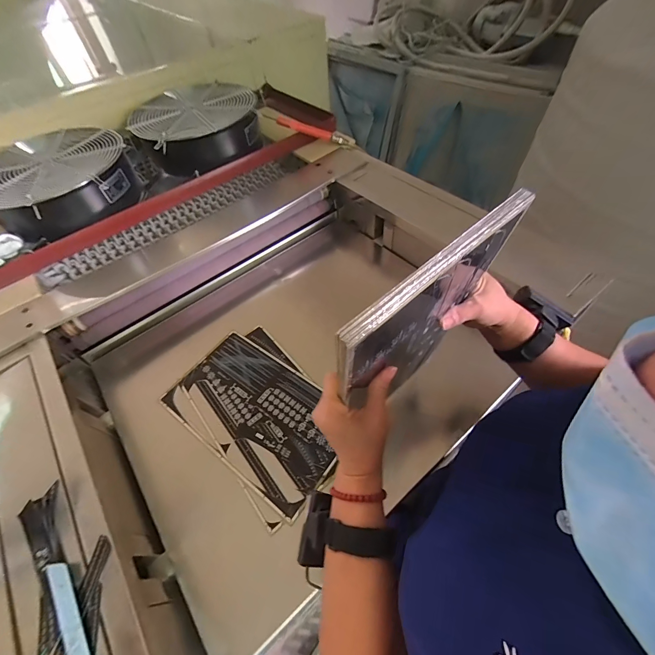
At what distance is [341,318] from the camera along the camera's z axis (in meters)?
1.082

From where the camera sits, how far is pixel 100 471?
0.471 metres

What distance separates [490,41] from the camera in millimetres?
1778

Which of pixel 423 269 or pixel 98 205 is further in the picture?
pixel 98 205

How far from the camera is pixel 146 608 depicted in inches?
14.44

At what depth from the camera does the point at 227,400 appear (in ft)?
1.959

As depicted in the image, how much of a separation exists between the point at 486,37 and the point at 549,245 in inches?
56.48

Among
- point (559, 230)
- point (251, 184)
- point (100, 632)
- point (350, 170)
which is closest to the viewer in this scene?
point (100, 632)

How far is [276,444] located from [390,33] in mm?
2418

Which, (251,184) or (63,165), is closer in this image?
(63,165)

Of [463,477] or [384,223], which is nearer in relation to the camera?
[463,477]

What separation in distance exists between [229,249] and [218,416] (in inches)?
15.76

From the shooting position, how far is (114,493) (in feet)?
1.516

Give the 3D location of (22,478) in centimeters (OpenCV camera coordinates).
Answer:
(-44.6, 22.1, 47.1)

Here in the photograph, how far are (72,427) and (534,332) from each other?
0.657m

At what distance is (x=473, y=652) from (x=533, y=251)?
51.72 inches

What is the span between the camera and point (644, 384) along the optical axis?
0.066m

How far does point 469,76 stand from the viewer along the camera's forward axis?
1615mm

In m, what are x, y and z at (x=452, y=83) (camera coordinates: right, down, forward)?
(0.637, -1.247, 1.647)

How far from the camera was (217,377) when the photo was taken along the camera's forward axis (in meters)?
0.629

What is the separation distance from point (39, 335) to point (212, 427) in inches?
14.13

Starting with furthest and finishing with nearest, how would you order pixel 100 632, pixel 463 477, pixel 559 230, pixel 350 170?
pixel 559 230 > pixel 350 170 > pixel 100 632 > pixel 463 477

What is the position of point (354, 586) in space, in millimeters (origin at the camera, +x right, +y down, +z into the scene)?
(24, 228, 284)
